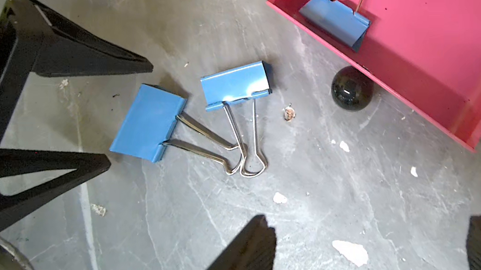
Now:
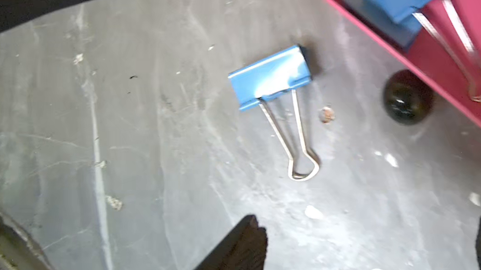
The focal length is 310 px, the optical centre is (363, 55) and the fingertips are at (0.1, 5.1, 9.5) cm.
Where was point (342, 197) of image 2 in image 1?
[304, 182]
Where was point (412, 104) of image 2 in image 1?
[355, 93]
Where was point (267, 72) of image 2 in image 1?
[235, 80]
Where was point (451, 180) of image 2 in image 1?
[394, 158]
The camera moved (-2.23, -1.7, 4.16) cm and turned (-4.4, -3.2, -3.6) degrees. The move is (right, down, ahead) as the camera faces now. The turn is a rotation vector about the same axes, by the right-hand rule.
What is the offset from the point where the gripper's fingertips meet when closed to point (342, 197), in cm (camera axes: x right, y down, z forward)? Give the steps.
Same point in image 1: (304, 182)
Lens distortion: small
With the camera's turn undone = (304, 182) rotated by (4.4, 3.2, 3.6) degrees = (316, 151)
Disparity in y = 151 - 197 = -46 px
Pixels from centre = 151 - 55 = 96 px
Depth = (focal length · move down - pixels from centre · move ahead) / disparity = (310 · (-1.7) - 96 · 4.16) / (-46) = (-527 - 399.36) / (-46) = -926.36 / (-46) = 20.1 cm
Right of the camera ≈ -1.4 cm
Down from the camera ≈ 8.6 cm
From the fingertips = (right, down, depth) - fingertips = (-1.4, 8.6, 20.1) - (0.1, 5.1, 9.5) = (-1.5, 3.5, 10.6) cm
Would closing now pinch that exact spot? no
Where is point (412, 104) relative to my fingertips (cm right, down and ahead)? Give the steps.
Same point in image 1: (355, 93)
Lens distortion: small
With the camera's turn undone = (355, 93) rotated by (4.4, 3.2, 3.6) degrees = (371, 69)
Disparity in x = 371 - 412 = -41 px
Pixels from centre = 371 - 363 = 8 px
Depth = (focal length · move right - pixels from centre · move ahead) / disparity = (310 · (-2.23) - 8 · 4.16) / (-41) = (-691.3 - 33.28) / (-41) = -724.58 / (-41) = 17.7 cm
Right of the camera ≈ 2.8 cm
Down from the camera ≈ 2.6 cm
From the fingertips = (right, down, depth) - fingertips = (2.8, 2.6, 17.7) - (0.1, 5.1, 9.5) = (2.7, -2.5, 8.2) cm
Would closing now pinch that exact spot? no
